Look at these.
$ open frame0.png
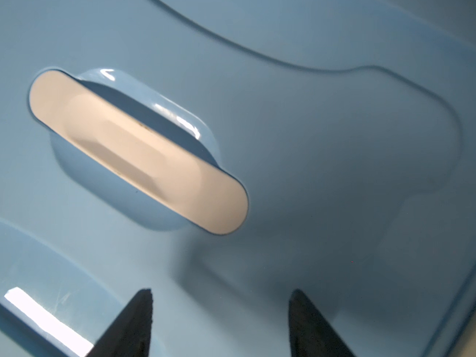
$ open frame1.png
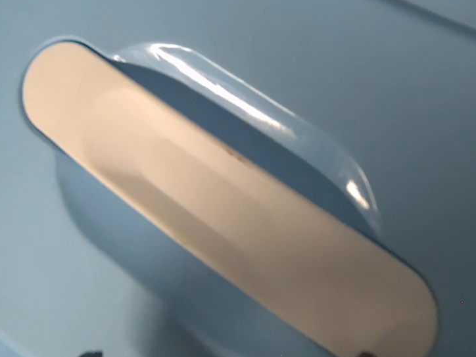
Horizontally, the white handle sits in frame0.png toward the left.
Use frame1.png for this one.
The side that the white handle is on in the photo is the right.
